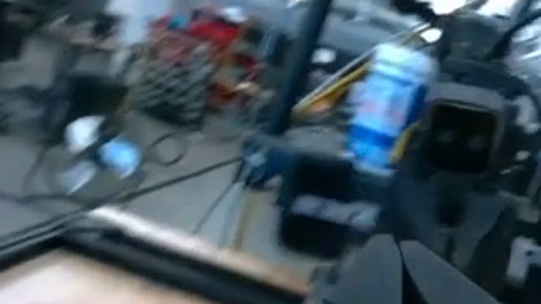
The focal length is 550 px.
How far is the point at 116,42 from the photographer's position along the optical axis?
4850mm

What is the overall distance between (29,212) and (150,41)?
241.2 cm

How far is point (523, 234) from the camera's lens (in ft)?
0.90

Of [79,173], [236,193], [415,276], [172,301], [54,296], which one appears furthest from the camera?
[79,173]

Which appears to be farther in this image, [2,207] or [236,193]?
[2,207]

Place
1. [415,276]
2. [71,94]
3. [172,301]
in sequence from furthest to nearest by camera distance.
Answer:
1. [71,94]
2. [172,301]
3. [415,276]

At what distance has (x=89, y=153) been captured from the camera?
10.370 ft

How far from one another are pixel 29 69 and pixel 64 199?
1.55 meters

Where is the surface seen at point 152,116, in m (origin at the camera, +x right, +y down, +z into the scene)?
(-1.018, -0.308, 5.030)

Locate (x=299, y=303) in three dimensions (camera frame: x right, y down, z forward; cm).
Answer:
(3.5, 17.4, 62.3)

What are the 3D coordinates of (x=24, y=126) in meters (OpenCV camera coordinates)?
(-1.699, -0.173, 4.115)

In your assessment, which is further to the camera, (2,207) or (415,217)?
(2,207)

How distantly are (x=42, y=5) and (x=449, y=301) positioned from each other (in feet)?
14.57

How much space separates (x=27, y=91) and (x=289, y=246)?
4.21 meters

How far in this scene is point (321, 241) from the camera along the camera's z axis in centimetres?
30.7

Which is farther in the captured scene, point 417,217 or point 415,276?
point 417,217

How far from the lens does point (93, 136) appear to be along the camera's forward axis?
317.4 cm

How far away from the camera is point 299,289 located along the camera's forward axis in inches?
26.27

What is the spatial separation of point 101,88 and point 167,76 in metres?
1.24

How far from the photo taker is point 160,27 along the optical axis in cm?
491.8

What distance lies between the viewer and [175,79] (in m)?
5.02

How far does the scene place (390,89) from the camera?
2.863 ft

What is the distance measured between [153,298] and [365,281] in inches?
20.71
